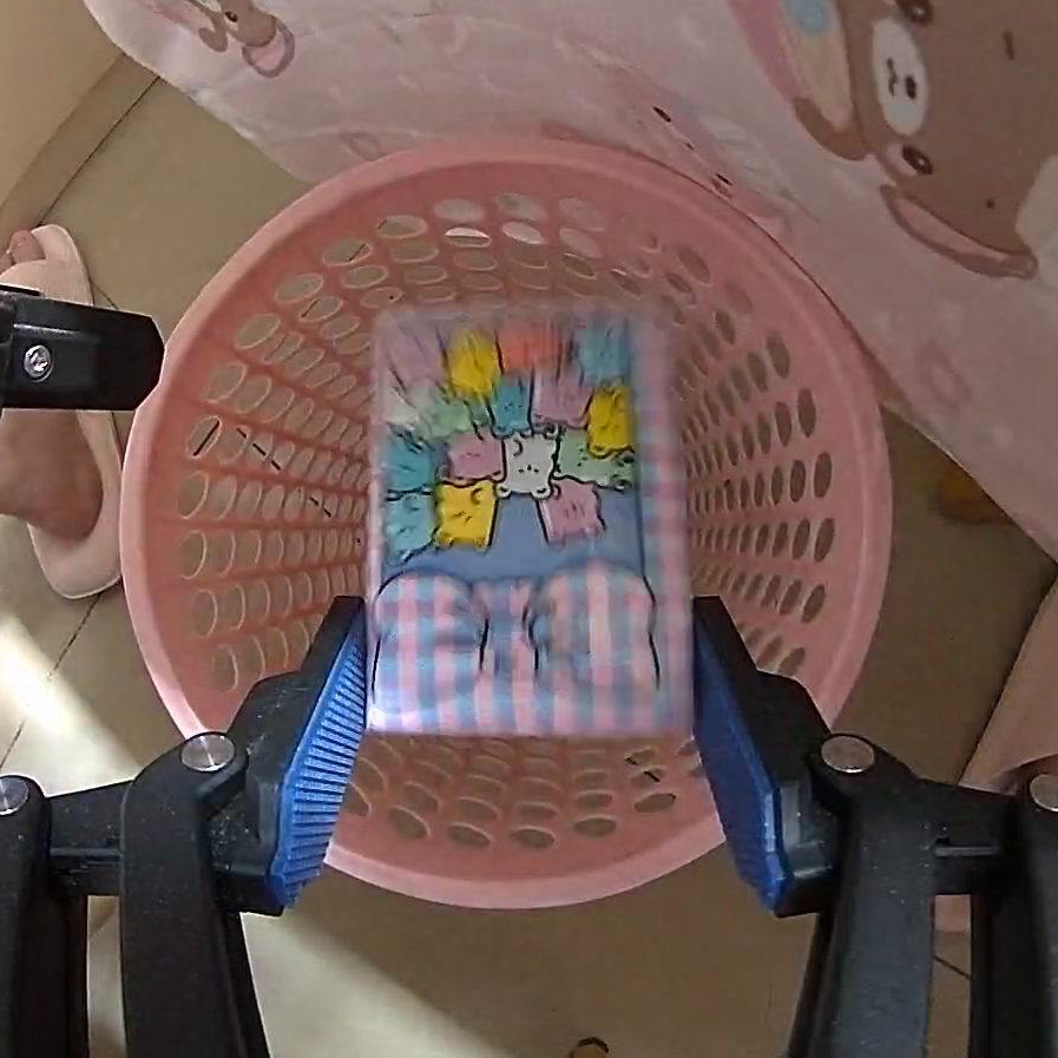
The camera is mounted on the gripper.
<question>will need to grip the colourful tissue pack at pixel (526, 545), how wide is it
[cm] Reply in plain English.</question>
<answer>About 5.3 centimeters, judging by the image.</answer>
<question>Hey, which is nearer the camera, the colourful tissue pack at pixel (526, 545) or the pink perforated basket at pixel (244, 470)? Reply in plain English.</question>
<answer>The colourful tissue pack is nearer the lens.</answer>
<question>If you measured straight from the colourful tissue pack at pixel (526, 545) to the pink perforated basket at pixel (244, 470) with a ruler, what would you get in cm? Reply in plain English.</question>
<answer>roughly 19.3 centimeters</answer>
